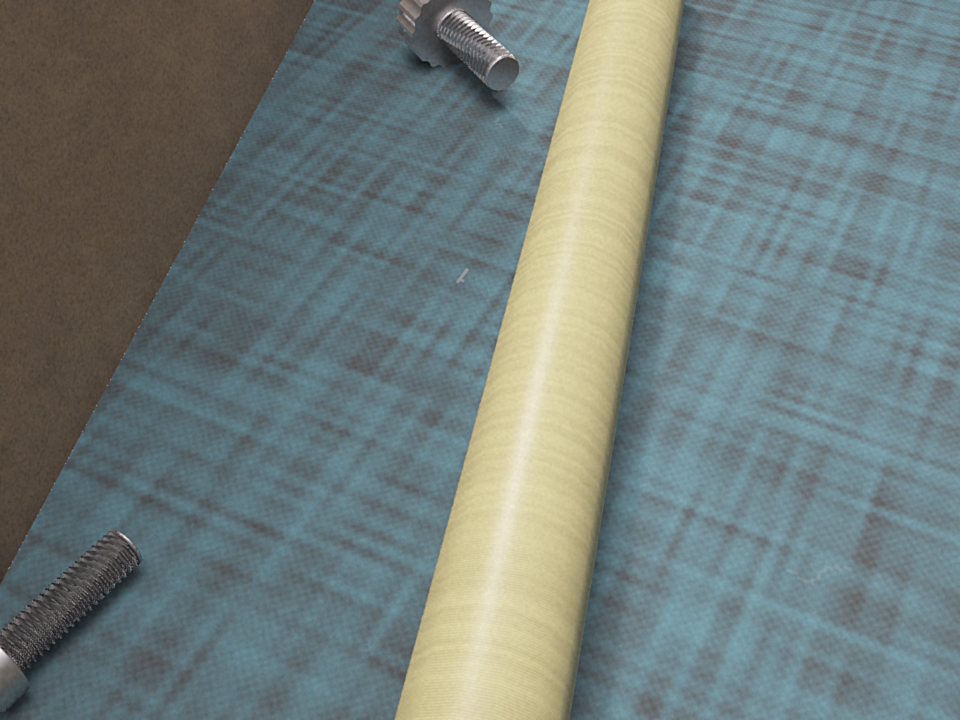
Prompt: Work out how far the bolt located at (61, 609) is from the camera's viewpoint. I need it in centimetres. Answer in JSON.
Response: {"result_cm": 18.8}

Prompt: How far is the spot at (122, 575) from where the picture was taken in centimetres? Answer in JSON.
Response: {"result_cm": 19.8}

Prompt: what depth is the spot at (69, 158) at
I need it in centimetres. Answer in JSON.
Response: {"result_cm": 20.7}

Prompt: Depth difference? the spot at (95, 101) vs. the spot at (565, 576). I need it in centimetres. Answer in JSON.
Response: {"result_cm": 3.6}

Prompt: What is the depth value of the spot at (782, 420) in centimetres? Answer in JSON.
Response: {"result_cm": 22.9}

